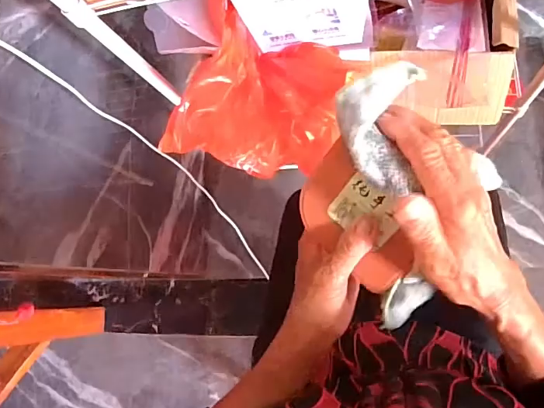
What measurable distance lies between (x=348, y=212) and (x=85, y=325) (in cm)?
105.4

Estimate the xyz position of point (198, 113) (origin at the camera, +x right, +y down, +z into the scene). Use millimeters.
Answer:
(-82, -100, 521)

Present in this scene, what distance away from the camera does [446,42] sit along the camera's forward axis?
0.550m

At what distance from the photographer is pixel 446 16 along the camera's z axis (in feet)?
1.948

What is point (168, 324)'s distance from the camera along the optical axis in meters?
1.252

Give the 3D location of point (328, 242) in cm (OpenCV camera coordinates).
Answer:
(4.3, 2.9, 36.4)

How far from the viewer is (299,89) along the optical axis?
0.534m

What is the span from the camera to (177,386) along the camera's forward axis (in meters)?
1.162

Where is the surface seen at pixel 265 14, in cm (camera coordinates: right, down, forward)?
(-1.1, -21.8, 51.9)

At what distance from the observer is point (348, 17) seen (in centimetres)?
51.3

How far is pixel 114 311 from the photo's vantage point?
1299mm

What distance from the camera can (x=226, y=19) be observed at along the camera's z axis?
0.508 metres

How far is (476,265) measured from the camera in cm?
28.6

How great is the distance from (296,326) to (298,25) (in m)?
0.336
